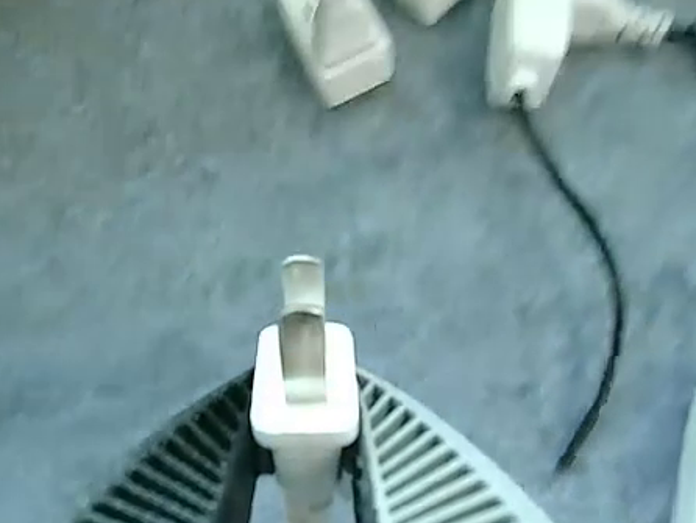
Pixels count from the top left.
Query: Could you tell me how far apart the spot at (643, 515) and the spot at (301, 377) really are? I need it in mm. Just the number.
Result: 146
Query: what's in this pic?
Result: A ribbed gripper is holding a white plug with metal prongs over a mottled blue-grey surface, with other white plug-like pieces and a black cable nearby.
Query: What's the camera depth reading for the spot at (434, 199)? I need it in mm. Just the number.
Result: 256
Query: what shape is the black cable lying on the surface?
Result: long and thin, curved
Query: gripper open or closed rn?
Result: It's closed on a white plug.
